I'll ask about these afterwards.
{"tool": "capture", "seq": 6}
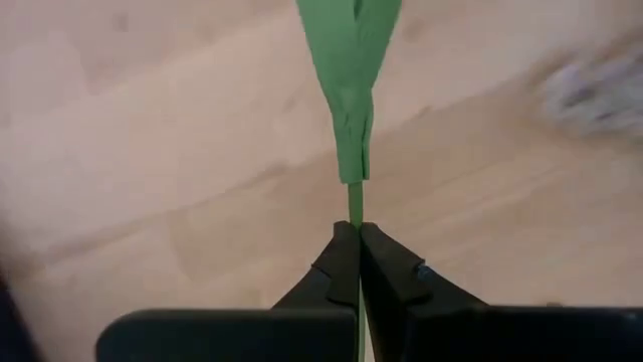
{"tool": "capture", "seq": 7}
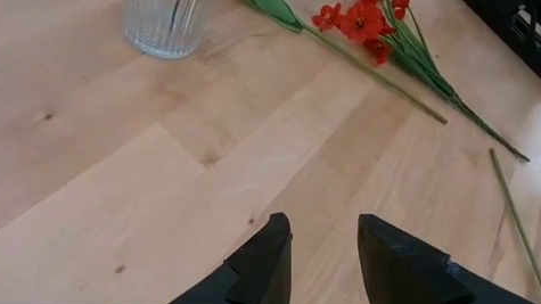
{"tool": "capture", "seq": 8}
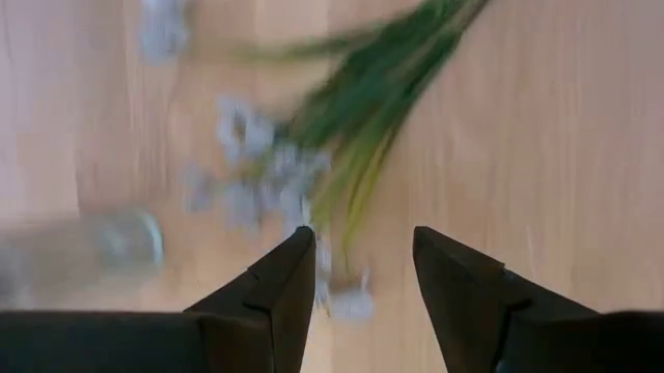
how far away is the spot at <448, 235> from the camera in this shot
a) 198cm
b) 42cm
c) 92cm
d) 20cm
d)
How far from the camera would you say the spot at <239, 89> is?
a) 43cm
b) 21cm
b)
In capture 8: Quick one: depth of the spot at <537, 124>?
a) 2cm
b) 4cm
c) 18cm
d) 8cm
c)
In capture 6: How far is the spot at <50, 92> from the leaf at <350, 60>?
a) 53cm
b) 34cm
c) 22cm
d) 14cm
c)
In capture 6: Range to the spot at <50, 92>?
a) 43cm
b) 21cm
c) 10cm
b)
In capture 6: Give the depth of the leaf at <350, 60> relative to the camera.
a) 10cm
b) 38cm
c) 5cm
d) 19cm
a)
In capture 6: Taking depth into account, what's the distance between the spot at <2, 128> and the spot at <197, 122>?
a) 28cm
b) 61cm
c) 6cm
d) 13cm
d)
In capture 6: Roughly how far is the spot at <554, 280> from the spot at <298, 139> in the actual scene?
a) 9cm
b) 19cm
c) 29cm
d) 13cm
b)
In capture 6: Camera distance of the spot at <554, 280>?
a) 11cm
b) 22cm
b)
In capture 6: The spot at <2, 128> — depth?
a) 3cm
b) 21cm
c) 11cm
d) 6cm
b)
